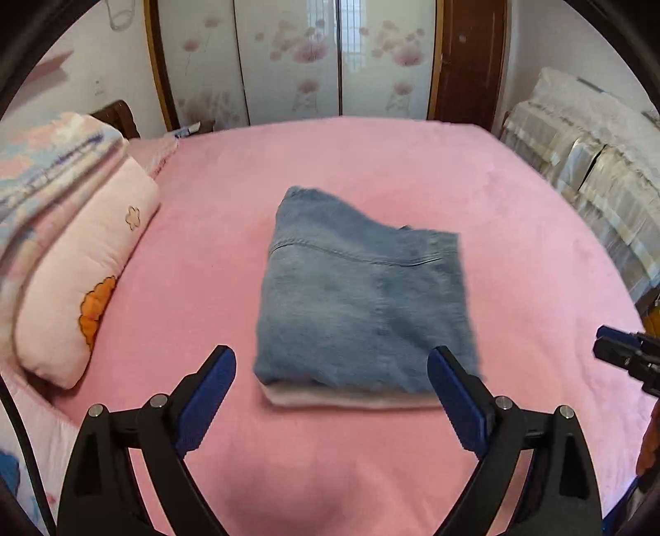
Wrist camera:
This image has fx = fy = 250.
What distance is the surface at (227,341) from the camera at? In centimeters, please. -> Approx. 40.2 cm.
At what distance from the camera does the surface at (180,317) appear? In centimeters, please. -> Approx. 43.1 cm.
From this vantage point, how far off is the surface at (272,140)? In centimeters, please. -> Approx. 97.4 cm.
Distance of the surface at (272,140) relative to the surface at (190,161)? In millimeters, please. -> Approx. 379 mm.
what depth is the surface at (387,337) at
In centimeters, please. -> Approx. 28.7 cm.
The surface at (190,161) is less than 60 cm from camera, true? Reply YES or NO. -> NO.
